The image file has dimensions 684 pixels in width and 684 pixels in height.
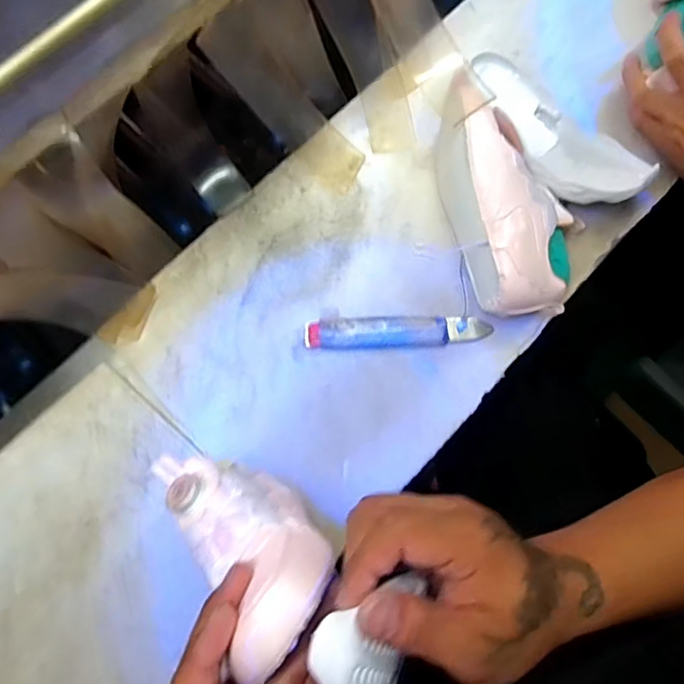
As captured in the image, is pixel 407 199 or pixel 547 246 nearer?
pixel 547 246

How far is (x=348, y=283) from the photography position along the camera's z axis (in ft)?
1.663

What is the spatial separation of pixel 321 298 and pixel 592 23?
42.2 centimetres

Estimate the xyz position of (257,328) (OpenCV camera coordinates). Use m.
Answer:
(-0.077, -0.014, 0.506)

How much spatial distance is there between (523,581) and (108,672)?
365 millimetres

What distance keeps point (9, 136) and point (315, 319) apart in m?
0.267

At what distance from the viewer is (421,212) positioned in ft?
1.671

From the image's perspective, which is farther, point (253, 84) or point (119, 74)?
point (253, 84)

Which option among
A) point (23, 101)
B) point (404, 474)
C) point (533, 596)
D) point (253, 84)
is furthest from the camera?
point (404, 474)

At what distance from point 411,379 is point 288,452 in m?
0.124

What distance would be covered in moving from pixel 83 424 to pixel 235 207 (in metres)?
0.240

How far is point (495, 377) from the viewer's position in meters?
0.479

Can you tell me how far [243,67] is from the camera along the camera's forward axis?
40.3 cm

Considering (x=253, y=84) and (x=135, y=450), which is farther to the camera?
(x=135, y=450)

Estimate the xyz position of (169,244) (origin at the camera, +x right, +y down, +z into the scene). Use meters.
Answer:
(-0.161, -0.093, 0.515)

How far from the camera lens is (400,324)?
0.485m

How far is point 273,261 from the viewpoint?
0.516 metres

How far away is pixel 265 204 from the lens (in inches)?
20.73

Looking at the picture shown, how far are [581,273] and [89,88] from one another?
0.419 meters

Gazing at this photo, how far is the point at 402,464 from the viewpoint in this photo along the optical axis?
47.4 cm

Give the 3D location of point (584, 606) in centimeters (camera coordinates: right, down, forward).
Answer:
(13.3, 14.4, 29.5)

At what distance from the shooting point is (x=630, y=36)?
0.523 meters

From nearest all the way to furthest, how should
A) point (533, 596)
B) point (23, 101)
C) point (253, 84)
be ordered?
point (533, 596) < point (23, 101) < point (253, 84)
